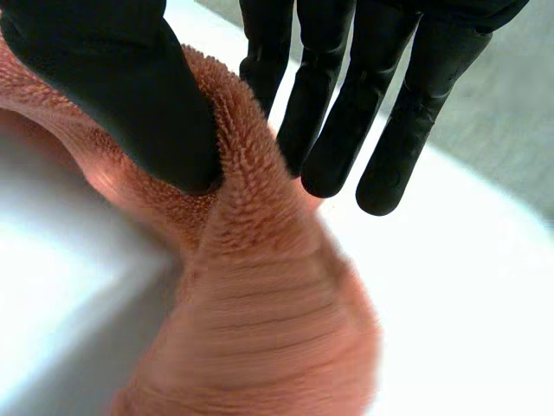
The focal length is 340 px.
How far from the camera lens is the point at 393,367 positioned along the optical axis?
201 millimetres

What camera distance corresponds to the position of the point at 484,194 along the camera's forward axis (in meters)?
0.560

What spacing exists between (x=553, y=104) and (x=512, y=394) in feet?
1.678

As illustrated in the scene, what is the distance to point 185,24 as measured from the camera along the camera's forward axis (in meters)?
0.534

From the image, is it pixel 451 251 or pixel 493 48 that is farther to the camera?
pixel 493 48

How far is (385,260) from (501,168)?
0.466 metres

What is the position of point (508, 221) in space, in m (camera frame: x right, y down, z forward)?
(0.352, 0.024, 0.507)

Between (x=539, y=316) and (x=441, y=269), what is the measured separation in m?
0.114

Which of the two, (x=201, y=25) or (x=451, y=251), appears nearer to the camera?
(x=451, y=251)

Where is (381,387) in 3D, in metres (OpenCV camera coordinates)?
(0.059, 0.101, 0.187)

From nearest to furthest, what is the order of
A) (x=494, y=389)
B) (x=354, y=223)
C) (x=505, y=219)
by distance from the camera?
(x=494, y=389)
(x=354, y=223)
(x=505, y=219)

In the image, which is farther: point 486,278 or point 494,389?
point 486,278

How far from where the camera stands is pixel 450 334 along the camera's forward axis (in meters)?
0.245

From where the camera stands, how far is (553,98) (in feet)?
1.755

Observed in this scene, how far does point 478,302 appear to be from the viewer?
0.292 meters

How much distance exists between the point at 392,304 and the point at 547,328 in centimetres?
18.7

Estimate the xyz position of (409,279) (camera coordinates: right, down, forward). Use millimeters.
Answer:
(110, 60, 275)

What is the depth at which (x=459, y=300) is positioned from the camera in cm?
28.3

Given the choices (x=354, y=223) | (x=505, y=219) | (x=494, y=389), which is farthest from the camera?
(x=505, y=219)

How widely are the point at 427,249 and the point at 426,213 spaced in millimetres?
74

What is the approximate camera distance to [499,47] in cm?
53.5

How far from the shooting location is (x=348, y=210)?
1.037 ft

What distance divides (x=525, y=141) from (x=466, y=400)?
532 millimetres
